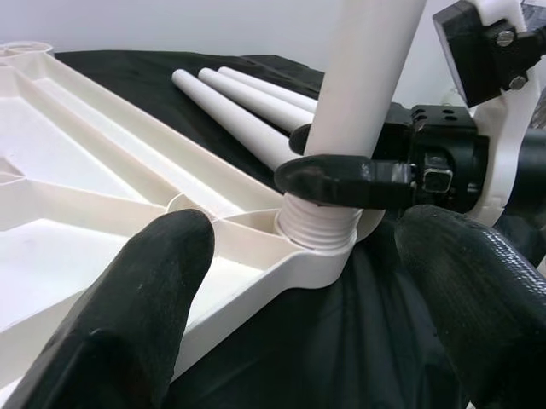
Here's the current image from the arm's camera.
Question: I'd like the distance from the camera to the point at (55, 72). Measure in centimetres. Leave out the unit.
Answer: 38.2

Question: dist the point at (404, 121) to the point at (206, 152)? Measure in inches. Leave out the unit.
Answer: 6.1

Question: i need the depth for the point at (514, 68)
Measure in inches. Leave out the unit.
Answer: 5.3

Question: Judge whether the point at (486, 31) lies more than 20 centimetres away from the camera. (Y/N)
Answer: N

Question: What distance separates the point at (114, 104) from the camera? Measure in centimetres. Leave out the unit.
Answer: 33.1

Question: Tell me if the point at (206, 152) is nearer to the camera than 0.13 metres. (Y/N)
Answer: N

